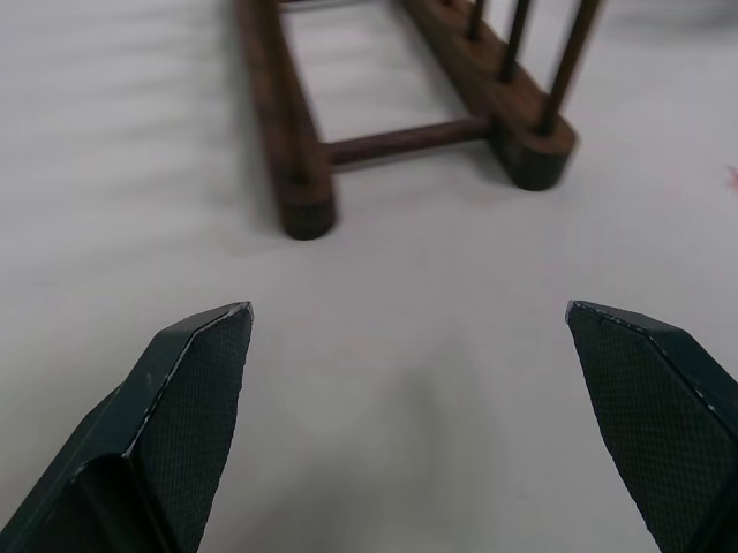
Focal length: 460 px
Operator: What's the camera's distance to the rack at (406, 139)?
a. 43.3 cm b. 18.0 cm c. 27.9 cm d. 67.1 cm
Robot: b. 18.0 cm
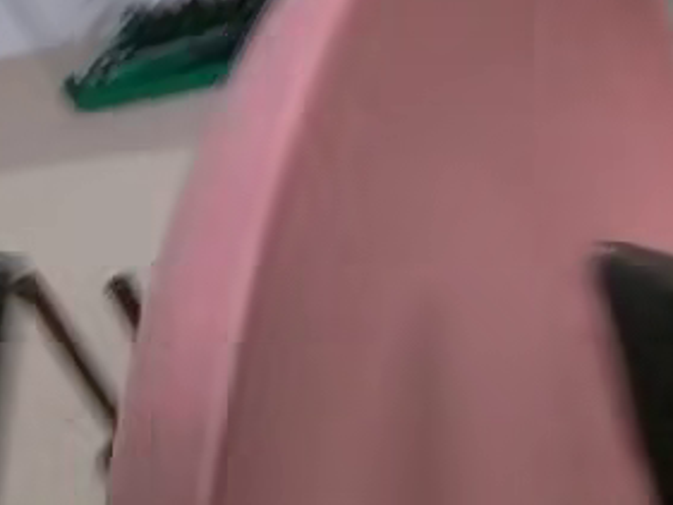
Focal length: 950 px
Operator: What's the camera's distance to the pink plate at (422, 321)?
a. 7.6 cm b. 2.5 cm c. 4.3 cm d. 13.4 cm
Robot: d. 13.4 cm
